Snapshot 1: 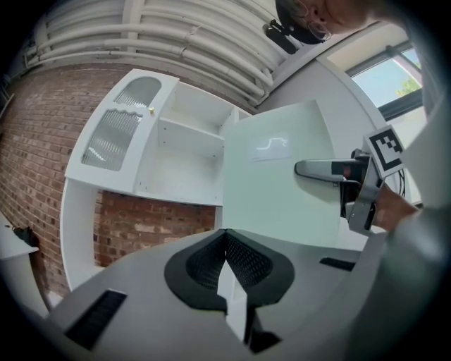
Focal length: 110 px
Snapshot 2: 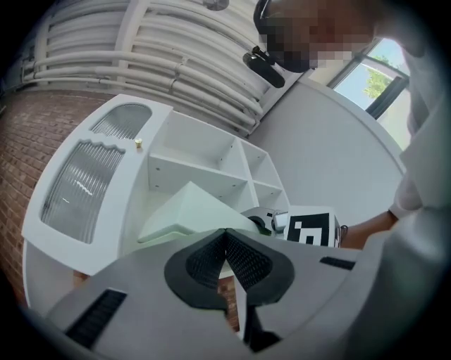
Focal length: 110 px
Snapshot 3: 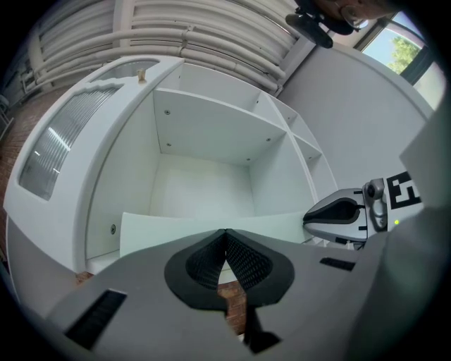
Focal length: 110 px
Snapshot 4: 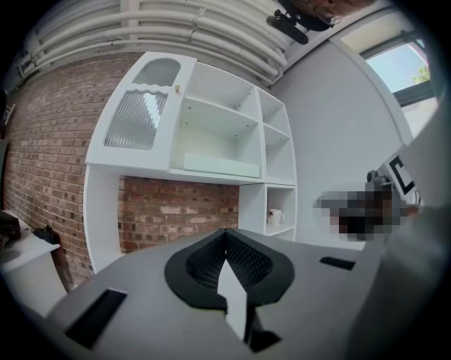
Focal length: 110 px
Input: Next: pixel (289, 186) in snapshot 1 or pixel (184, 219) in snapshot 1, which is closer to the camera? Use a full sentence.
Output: In the comparison between pixel (289, 186) in snapshot 1 and pixel (184, 219) in snapshot 1, the closer to the camera is pixel (289, 186) in snapshot 1.
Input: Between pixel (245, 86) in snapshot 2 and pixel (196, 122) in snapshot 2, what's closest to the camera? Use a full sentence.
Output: Of pixel (245, 86) in snapshot 2 and pixel (196, 122) in snapshot 2, the one in front from the camera's view is pixel (196, 122) in snapshot 2.
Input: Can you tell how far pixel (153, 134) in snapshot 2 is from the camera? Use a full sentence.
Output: The camera's distance to pixel (153, 134) in snapshot 2 comes out to 12 inches.
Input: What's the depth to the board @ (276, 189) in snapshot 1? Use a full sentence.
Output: From where the picture was taken, the board @ (276, 189) in snapshot 1 is about 7 inches away.
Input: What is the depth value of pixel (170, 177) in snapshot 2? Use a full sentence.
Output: The picture puts pixel (170, 177) in snapshot 2 at a depth of 15 inches.
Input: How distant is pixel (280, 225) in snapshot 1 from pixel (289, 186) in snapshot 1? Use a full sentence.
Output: Between pixel (289, 186) in snapshot 1 and pixel (280, 225) in snapshot 1, the distance is 3 inches.
